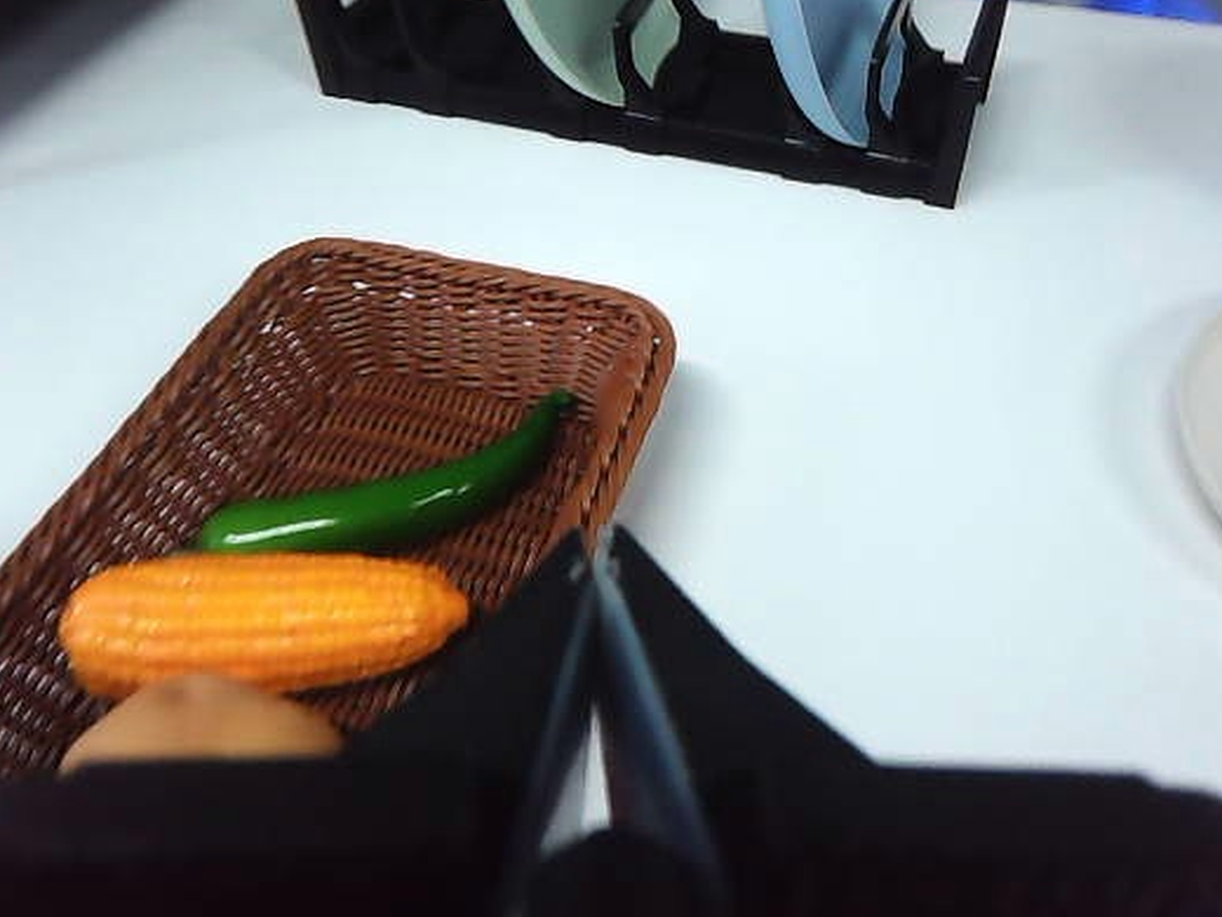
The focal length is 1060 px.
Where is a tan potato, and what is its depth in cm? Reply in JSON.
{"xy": [200, 725], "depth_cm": 32.1}
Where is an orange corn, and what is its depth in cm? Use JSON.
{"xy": [262, 621], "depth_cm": 35.8}
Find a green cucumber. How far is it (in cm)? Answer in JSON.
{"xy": [391, 504], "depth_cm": 40.6}
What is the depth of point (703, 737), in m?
0.082
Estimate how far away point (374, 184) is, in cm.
62.9
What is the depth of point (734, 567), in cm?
43.0
